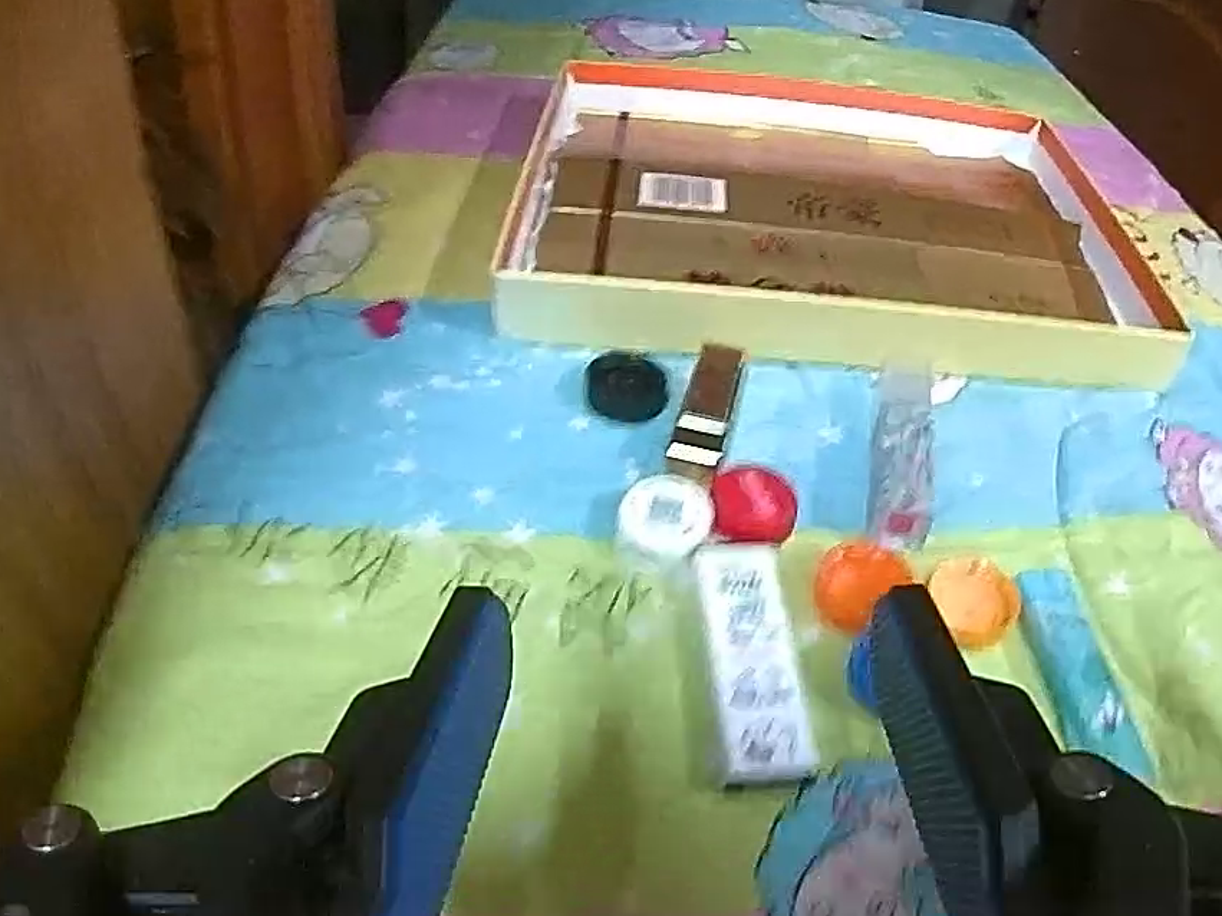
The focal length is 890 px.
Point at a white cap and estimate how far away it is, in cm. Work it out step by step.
Position in the image: (667, 513)
Endpoints: (618, 507), (709, 526)
Span in pixels = sqrt((709 - 618)**2 + (526 - 507)**2) = 93 px
True span ~ 2.9 cm
Depth = focal length * true span / span in pixels = 890 * 2.9 / 93 = 27.8 cm
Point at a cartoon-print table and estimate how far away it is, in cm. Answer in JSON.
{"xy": [362, 510], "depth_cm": 27.1}
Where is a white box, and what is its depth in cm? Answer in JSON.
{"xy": [753, 682], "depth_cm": 23.3}
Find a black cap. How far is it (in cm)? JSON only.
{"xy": [623, 384], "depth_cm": 32.0}
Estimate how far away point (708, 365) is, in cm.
32.4
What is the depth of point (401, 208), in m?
0.412
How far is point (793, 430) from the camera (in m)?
0.326
